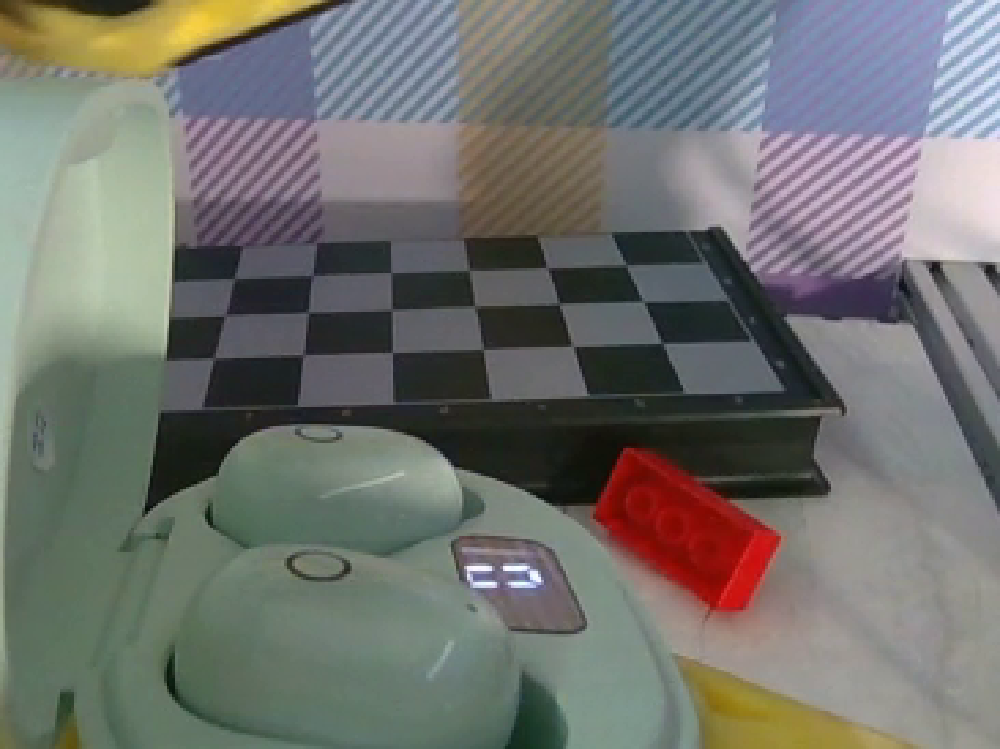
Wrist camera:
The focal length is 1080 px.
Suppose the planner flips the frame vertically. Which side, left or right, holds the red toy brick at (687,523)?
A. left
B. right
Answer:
B
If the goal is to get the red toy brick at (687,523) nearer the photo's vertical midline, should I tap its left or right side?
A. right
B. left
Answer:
A
